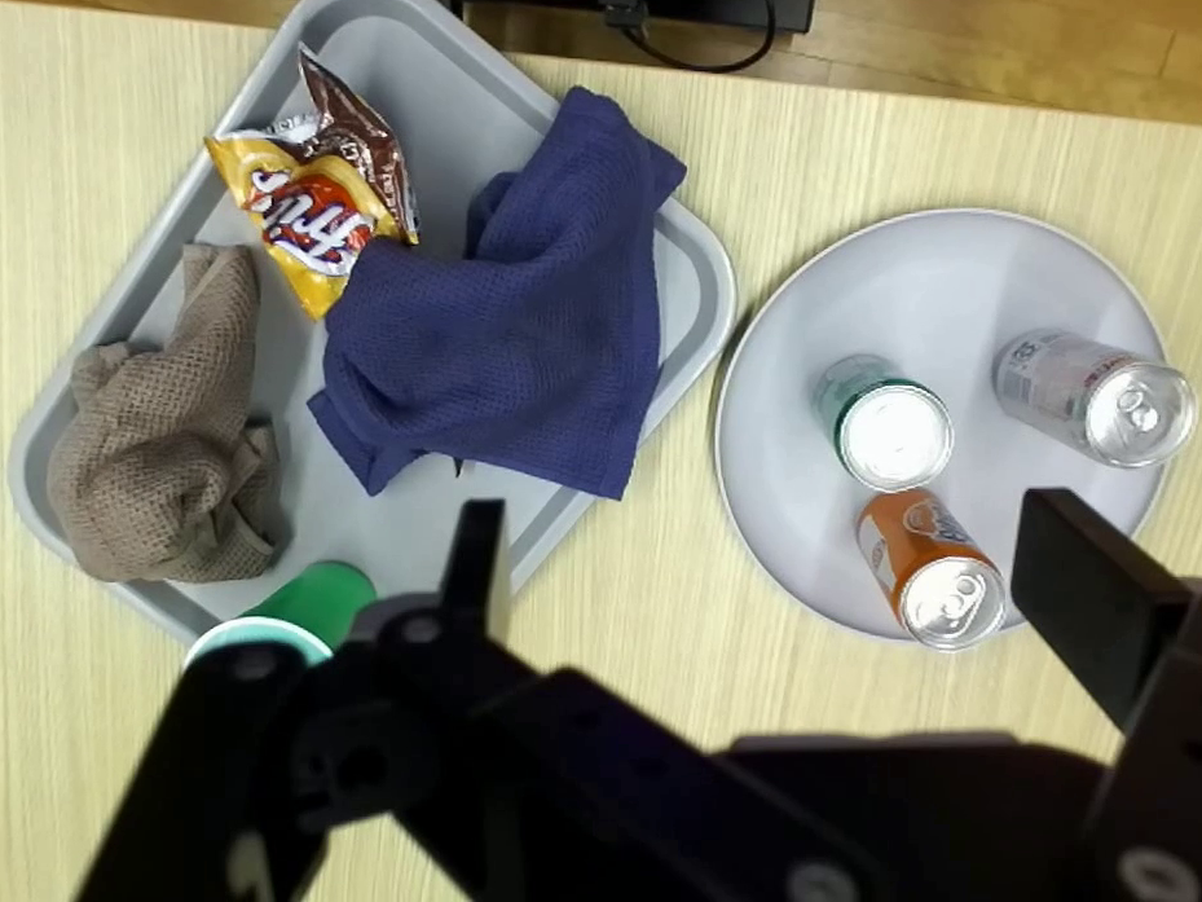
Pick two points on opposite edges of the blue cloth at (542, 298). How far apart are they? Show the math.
Actual span ≈ 17.7 cm
Edge pixels: (350, 276), (660, 312)
Apparent span = √((660 - 350)² + (312 - 276)²) = 312 px
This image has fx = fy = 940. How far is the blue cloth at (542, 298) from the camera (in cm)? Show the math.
Depth = focal length · actual span / apparent span = 940 · 17.7 / 312 = 53.3 cm
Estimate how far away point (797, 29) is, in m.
1.115
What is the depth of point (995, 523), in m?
0.581
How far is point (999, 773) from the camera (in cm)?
8.8
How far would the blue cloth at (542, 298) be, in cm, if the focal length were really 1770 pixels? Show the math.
Depth = focal length · actual span / apparent span = 1770 · 17.7 / 312 = 100.4 cm
